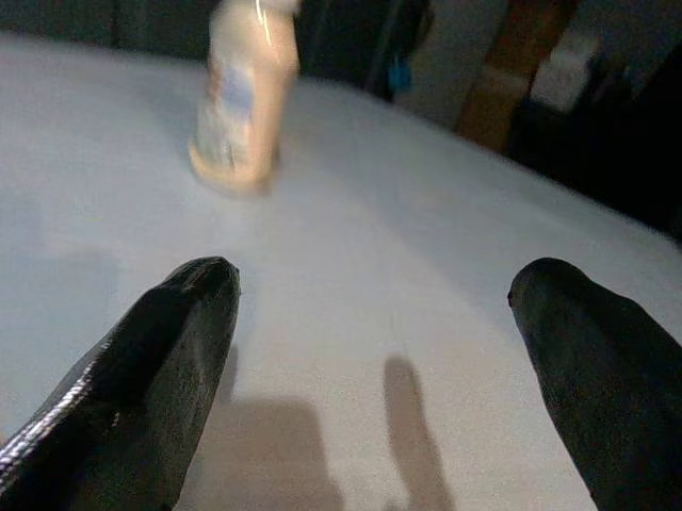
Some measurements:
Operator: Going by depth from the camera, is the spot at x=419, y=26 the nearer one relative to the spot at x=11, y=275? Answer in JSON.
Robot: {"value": false}
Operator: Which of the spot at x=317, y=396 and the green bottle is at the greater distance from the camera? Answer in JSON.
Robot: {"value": null}
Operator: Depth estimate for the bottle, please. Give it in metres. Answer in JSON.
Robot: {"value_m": 0.253}
